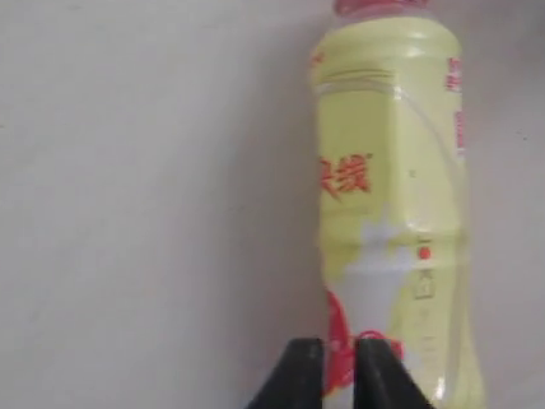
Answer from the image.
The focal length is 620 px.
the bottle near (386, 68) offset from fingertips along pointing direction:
6 in.
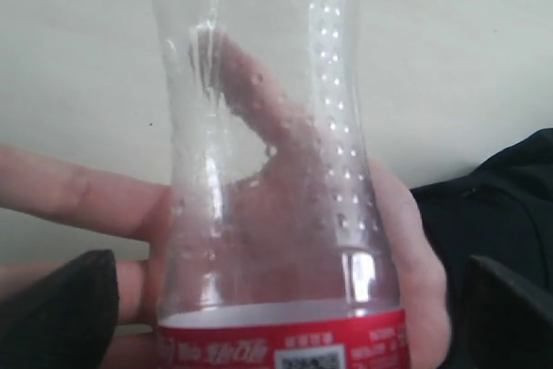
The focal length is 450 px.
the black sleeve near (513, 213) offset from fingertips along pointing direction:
3 in.
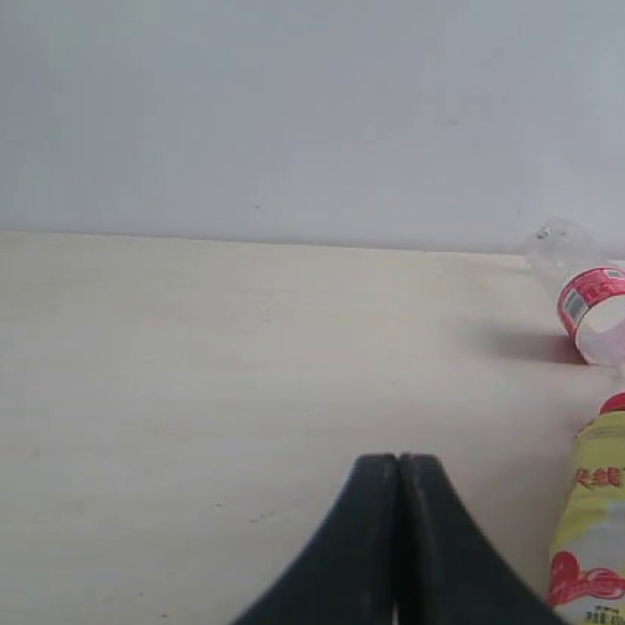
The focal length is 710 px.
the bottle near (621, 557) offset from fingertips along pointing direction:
6 in.
